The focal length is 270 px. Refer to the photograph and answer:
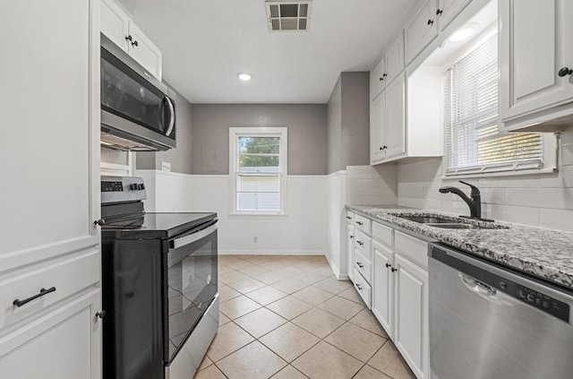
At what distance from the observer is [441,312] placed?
3.81 ft

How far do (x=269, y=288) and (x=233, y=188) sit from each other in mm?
1960

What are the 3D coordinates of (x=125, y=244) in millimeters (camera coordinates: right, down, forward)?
(-741, 252, 1224)

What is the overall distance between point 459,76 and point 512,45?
968 mm

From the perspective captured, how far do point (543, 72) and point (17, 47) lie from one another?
177 centimetres

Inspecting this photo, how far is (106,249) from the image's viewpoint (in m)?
1.23

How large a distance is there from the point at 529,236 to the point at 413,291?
606 millimetres

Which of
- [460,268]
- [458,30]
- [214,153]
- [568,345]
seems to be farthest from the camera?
[214,153]

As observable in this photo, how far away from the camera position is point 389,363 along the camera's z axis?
1711mm

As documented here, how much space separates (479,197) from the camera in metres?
1.72

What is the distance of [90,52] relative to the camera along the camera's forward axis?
106 cm

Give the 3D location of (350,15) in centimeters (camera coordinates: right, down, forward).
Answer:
(53, -143, 219)

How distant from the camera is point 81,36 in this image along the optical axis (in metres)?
1.01

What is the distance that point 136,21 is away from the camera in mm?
2229

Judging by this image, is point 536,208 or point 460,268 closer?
point 460,268

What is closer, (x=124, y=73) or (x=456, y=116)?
(x=124, y=73)

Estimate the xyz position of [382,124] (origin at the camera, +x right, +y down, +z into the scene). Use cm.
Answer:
(103, -69, 283)

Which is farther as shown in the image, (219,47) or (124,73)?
(219,47)

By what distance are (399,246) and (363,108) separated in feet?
6.84

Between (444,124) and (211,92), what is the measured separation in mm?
3085

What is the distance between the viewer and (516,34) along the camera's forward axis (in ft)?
3.74

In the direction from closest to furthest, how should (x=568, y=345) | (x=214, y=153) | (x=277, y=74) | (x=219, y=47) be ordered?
(x=568, y=345) < (x=219, y=47) < (x=277, y=74) < (x=214, y=153)

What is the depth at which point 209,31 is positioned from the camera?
240 centimetres
